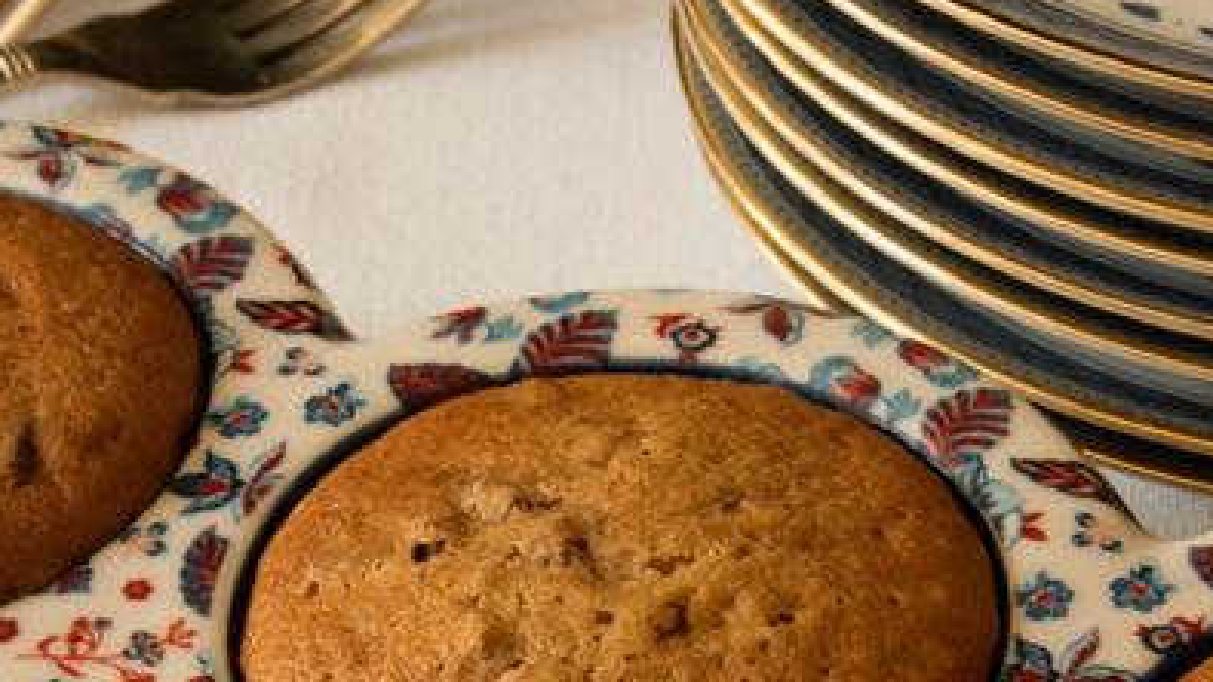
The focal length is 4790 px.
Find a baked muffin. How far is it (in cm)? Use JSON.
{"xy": [618, 634], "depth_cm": 47.0}
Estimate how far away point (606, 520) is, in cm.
48.4
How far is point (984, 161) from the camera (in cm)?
50.2
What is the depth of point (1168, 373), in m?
0.511
